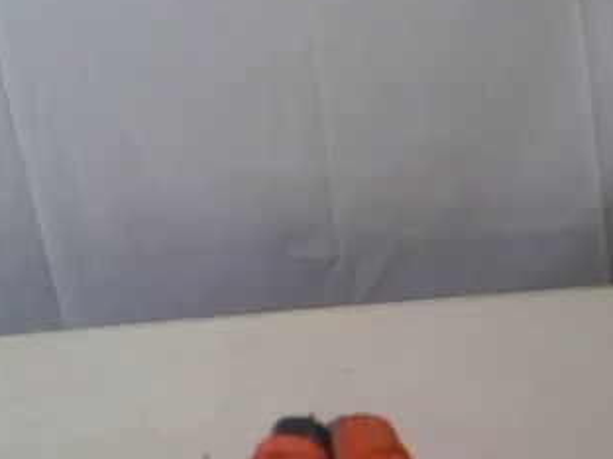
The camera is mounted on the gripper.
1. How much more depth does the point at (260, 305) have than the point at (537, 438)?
~30.7 centimeters
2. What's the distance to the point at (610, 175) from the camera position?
~78.9 centimeters
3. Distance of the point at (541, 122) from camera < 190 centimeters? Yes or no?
Yes
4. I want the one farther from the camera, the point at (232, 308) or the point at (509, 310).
The point at (232, 308)
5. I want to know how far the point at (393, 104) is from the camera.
~77.4 centimeters
